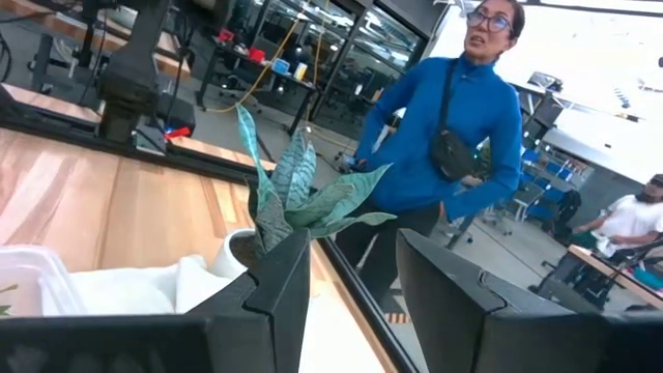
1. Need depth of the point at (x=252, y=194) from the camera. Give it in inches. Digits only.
14.9
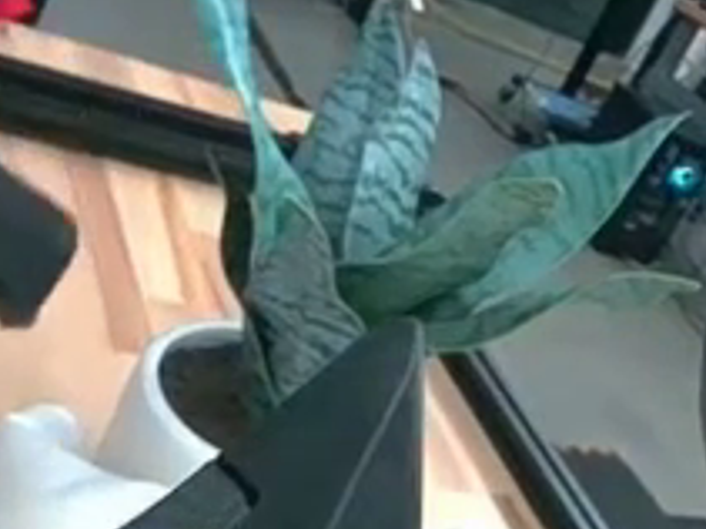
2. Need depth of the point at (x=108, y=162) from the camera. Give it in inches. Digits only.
27.3
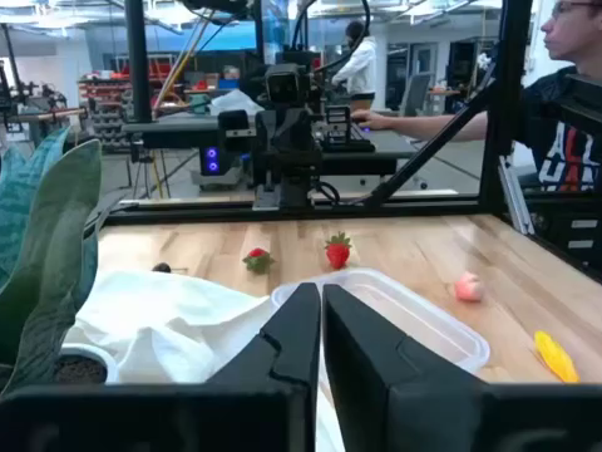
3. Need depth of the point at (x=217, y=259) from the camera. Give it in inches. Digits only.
23.5
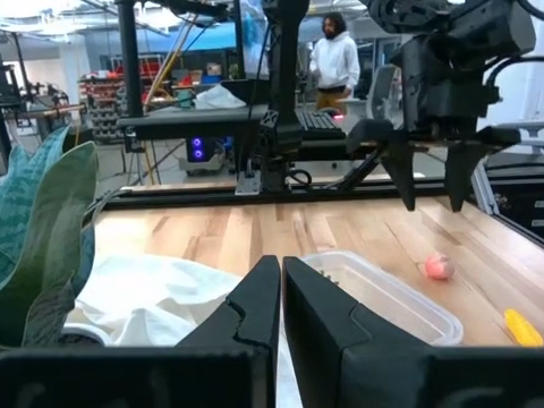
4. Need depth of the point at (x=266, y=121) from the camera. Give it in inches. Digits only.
27.7
